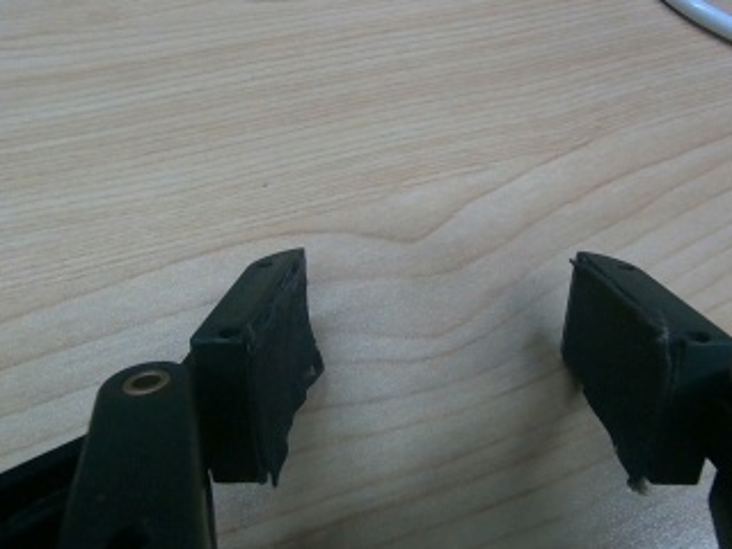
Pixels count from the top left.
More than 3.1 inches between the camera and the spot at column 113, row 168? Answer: yep
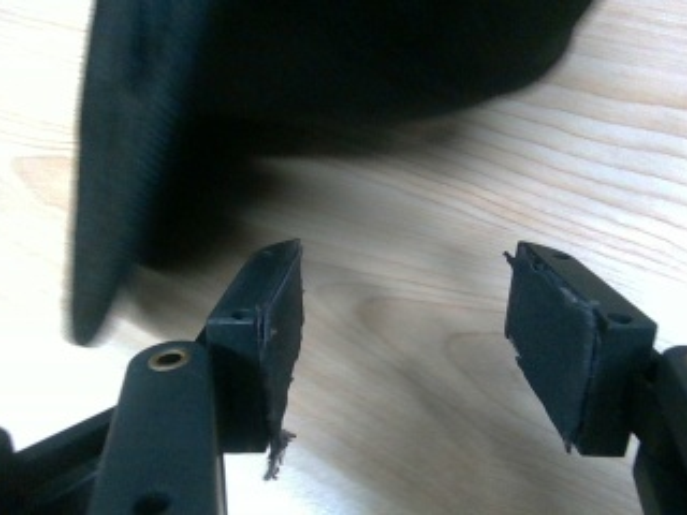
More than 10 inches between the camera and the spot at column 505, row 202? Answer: nope
